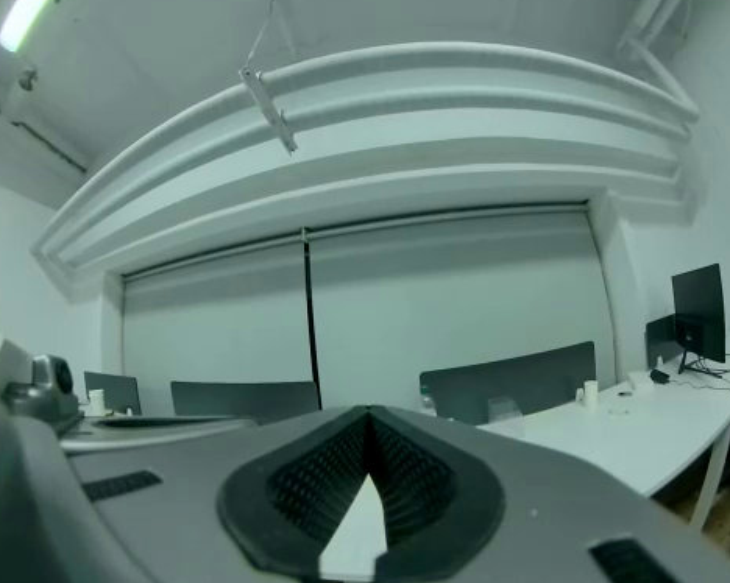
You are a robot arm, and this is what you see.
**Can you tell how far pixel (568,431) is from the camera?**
0.545 metres or so.

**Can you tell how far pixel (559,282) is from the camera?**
1.042 metres or so.

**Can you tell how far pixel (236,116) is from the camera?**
0.928 metres or so.

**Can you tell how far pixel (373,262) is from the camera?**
1.222 metres or so.

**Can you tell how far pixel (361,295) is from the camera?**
1.200 metres or so.

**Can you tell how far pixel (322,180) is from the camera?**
1.141 metres or so.

